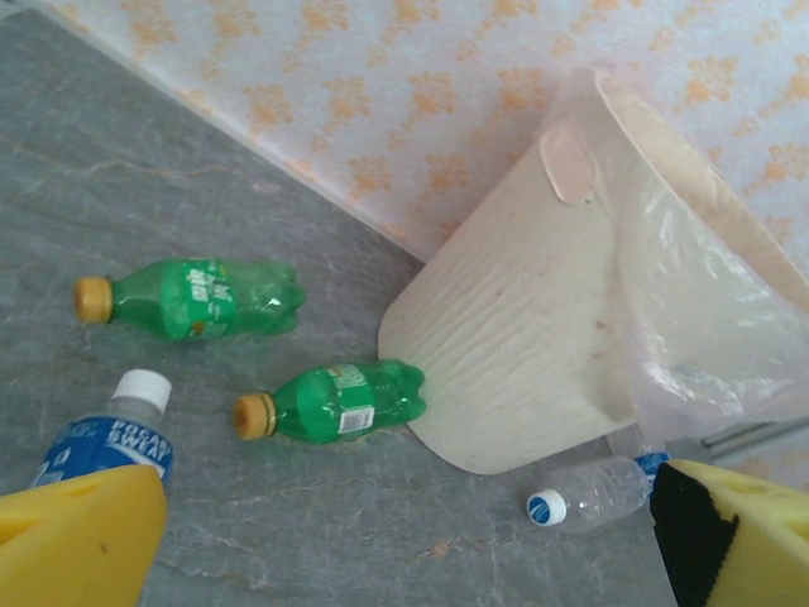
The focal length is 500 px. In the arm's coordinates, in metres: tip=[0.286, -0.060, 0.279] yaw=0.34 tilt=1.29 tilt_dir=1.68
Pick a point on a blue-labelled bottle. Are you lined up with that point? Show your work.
Blue-labelled bottle: at (108, 445)
Spot straight below the gripper: below the image
Gap right in the image ≈ -0.035 m
Gap up in the image ≈ 0.083 m
Image right, in the arm's axes = (cos(yaw), sin(yaw)) = (cos(0.34), sin(0.34)) = (0.943, 0.333)
Image up, in the arm's axes = (-sin(yaw), cos(yaw)) = (-0.333, 0.943)
Move = gap right * image right + gap up * image up = -0.035 * (0.943, 0.333) + 0.083 * (-0.333, 0.943) = (-0.061, 0.067) m
Goal = tip + move = (0.286, -0.060) + (-0.061, 0.067) = (0.225, 0.007) m
Length of the move = sqrt((-0.061)^2 + 0.067^2) = 0.091 m
Lined up (within 0.02 m)? 0.091 >= 0.02, so no
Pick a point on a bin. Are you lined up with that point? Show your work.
Bin: at (518, 342)
Spot straight below the gripper: below the image
Gap right in the image ≈ 0.186 m
Gap up in the image ≈ 0.193 m
Image right, in the arm's axes = (cos(yaw), sin(yaw)) = (cos(0.34), sin(0.34)) = (0.943, 0.333)
Image up, in the arm's axes = (-sin(yaw), cos(yaw)) = (-0.333, 0.943)
Move = gap right * image right + gap up * image up = 0.186 * (0.943, 0.333) + 0.193 * (-0.333, 0.943) = (0.111, 0.244) m
Goal = tip + move = (0.286, -0.060) + (0.111, 0.244) = (0.397, 0.184) m
Length of the move = sqrt(0.111^2 + 0.244^2) = 0.268 m
Lined up (within 0.02 m)? 0.268 >= 0.02, so no
